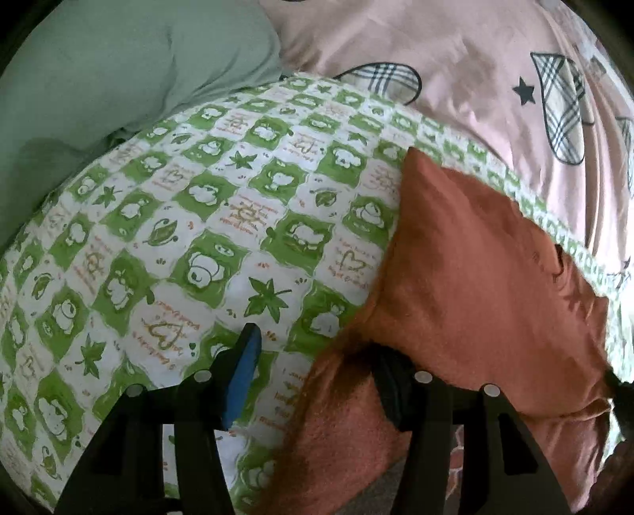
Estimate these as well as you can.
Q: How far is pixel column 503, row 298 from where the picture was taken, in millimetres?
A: 146 millimetres
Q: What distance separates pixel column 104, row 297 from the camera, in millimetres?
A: 108 millimetres
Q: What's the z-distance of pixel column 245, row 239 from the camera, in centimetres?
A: 15.6 centimetres
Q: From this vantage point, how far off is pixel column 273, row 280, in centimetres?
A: 14.5 centimetres
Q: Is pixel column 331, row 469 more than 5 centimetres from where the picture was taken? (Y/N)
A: Y
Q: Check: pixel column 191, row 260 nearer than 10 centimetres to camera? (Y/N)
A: N
